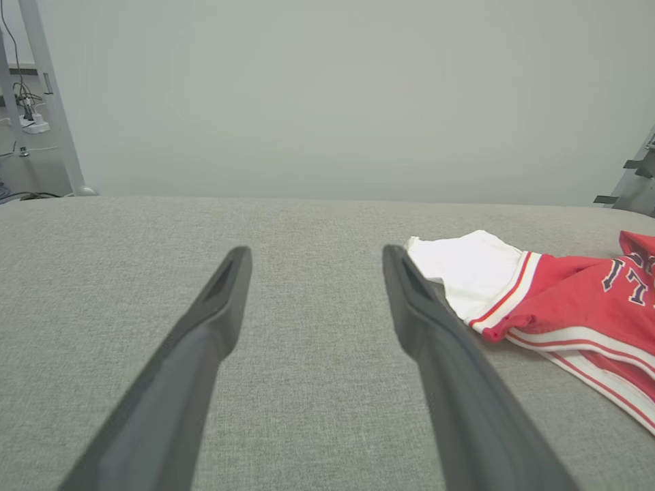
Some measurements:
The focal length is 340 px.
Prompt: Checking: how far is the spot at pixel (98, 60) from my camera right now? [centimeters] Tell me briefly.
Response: The range from the camera to the spot at pixel (98, 60) is 50.3 cm.

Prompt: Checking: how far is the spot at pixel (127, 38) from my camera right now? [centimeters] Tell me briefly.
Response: The range from the camera to the spot at pixel (127, 38) is 49.1 cm.

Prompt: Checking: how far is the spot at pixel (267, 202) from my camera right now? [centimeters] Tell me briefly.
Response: The range from the camera to the spot at pixel (267, 202) is 43.9 cm.

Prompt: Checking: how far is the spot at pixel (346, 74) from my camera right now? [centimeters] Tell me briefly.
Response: The range from the camera to the spot at pixel (346, 74) is 57.4 cm.

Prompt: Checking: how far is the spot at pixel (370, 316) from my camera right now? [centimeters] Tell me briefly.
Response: The range from the camera to the spot at pixel (370, 316) is 28.0 cm.

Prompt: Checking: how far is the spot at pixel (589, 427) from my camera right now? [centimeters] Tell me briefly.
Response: The range from the camera to the spot at pixel (589, 427) is 23.3 cm.

